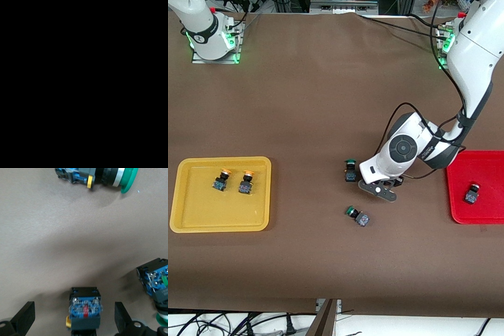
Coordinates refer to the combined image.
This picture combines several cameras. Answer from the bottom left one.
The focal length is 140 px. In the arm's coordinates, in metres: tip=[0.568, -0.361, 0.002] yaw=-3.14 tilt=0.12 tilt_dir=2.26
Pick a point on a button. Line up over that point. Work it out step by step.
Button: at (85, 308)
Spot straight below the gripper: (75, 304)
Gap right in the image ≈ 0.012 m
Gap up in the image ≈ 0.003 m
Image right, in the arm's axes = (cos(yaw), sin(yaw)) = (cos(-3.14), sin(-3.14)) = (-1.000, -0.002)
Image up, in the arm's axes = (-sin(yaw), cos(yaw)) = (0.002, -1.000)
Move = gap right × image right + gap up × image up = 0.012 × (-1.000, -0.002) + 0.003 × (0.002, -1.000) = (-0.012, -0.003) m
Goal = tip + move = (0.568, -0.361) + (-0.012, -0.003) = (0.556, -0.364) m
Length of the move = √((-0.012)² + (-0.003)²) = 0.012 m
Lined up to begin with (within 0.02 m)? 0.012 < 0.02, so yes
